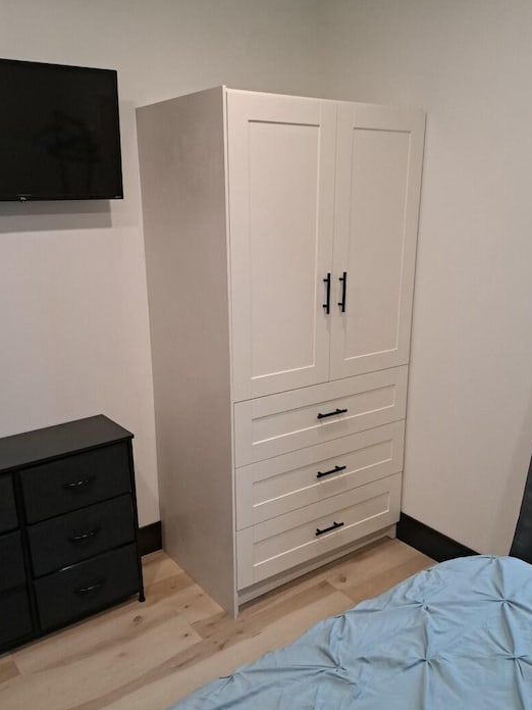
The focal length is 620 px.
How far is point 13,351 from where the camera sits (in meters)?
2.35

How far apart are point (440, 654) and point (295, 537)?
118cm

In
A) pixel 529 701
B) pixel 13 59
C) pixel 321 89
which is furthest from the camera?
pixel 321 89

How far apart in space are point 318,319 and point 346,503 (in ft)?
2.87

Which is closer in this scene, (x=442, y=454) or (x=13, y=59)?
(x=13, y=59)

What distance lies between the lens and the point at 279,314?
227 centimetres

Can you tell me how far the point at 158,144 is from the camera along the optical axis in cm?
237

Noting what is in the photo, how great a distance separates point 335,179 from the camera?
2.31m

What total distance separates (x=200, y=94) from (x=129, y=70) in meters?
0.54

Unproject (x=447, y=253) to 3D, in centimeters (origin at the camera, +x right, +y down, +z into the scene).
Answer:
(74, -41, 255)

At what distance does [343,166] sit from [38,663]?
7.01 feet

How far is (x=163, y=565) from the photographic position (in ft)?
9.18

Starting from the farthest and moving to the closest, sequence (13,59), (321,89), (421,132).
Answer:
(321,89) > (421,132) > (13,59)

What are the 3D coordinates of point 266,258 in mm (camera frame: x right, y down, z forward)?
(1, -340, 2189)

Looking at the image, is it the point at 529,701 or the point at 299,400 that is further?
the point at 299,400

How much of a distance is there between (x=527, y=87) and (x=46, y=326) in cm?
197

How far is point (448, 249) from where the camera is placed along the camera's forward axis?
2546 millimetres

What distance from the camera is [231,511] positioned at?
2342mm

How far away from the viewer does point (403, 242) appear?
2.61 m

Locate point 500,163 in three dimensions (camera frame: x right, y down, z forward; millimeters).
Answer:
(867, -705, 2309)

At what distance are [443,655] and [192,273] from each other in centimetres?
150

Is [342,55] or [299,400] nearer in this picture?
[299,400]

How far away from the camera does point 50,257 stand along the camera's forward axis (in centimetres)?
237
